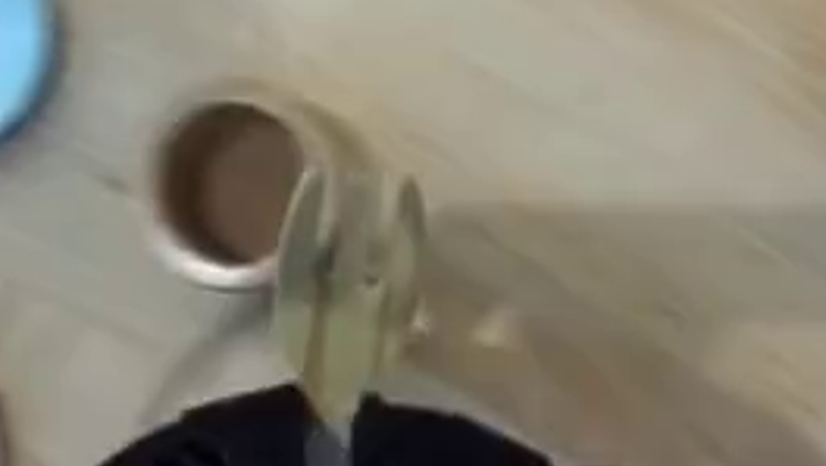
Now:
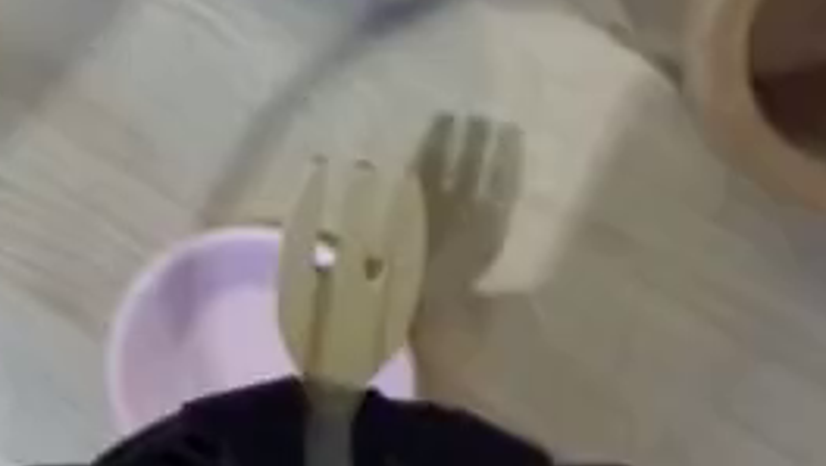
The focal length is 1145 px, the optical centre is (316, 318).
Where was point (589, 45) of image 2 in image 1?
[108, 196]
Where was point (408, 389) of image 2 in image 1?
out of view
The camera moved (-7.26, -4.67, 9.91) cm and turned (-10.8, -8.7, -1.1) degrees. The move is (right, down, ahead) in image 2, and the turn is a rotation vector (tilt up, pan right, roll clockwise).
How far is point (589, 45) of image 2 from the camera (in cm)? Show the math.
Same point in image 1: (108, 196)
Lens distortion: small
Without the rotation = (108, 196) rotated by (10.8, 8.7, 1.1) degrees = (285, -28)
Shift in x = 285 - 589 = -304 px
Pixels from centre = 285 - 316 = -31 px
Depth = (focal length * move right - pixels from centre * move ahead) / shift = (1145 * (-7.26) - (-31) * 9.91) / (-304) = (-8312.7 - (-307.21)) / (-304) = -8005.49 / (-304) = 26.3 cm
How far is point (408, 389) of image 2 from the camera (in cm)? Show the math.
Same point in image 1: out of view, so can't triangulate
Depth: about 27.5 cm
